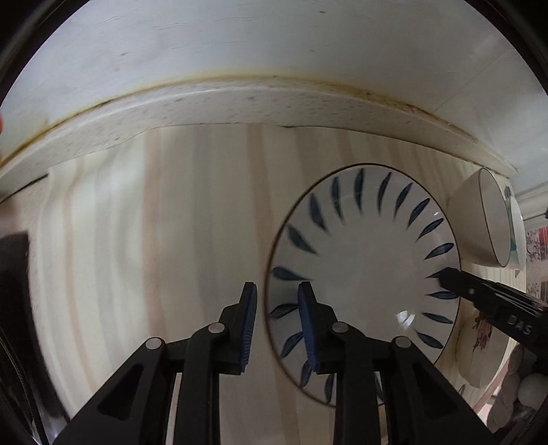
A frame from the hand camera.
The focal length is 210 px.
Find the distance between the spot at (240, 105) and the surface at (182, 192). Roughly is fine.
87 mm

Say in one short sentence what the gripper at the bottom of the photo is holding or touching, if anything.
Its black fingers are over a white plate, but it isn't clear whether they are touching it.

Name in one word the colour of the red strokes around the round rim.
Blue

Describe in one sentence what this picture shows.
A white plate with dark painted strokes around its rim is on a pale striped surface, with black gripper parts at the bottom and right and pale rounded dishes at the right edge.

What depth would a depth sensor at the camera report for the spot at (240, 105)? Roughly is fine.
150 mm

